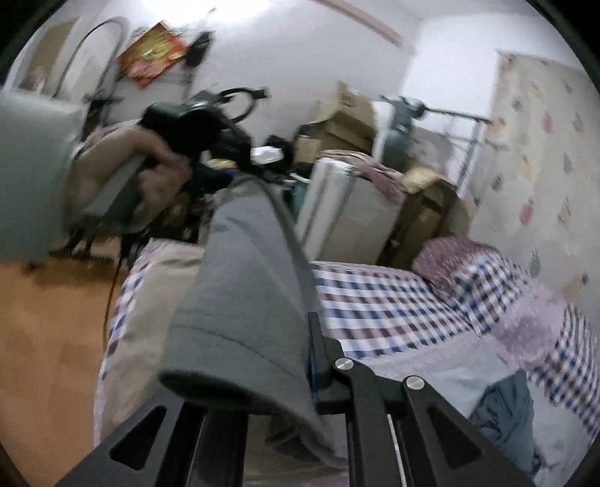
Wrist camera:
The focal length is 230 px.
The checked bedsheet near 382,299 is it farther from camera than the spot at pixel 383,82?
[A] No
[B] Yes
A

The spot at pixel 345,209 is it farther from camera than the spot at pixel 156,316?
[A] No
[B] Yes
B

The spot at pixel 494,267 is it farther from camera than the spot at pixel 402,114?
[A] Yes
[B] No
B

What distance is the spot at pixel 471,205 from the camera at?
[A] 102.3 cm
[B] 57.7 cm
A

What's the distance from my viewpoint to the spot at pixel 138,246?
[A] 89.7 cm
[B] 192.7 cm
A

